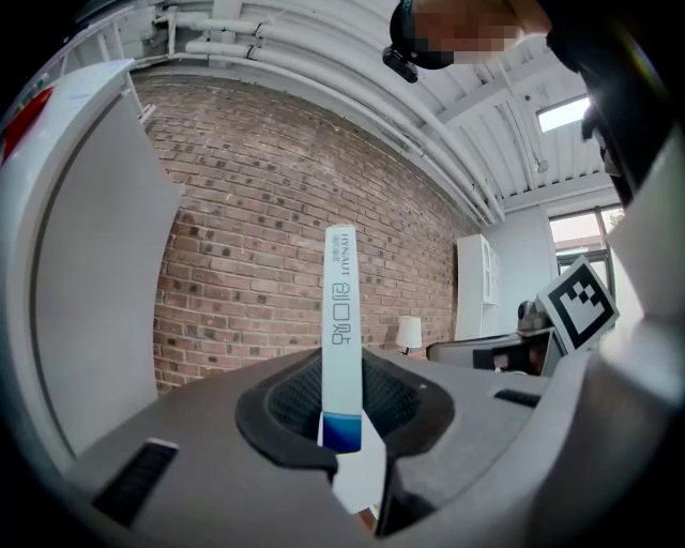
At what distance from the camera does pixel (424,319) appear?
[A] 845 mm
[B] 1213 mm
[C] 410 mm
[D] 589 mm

B

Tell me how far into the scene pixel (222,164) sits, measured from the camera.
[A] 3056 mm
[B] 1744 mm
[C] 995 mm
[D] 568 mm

D

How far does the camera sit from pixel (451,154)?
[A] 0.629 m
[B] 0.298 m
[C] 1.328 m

C

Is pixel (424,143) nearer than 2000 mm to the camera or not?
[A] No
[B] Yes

B

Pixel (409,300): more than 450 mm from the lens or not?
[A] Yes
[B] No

A

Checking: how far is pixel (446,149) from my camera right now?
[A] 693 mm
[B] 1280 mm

B

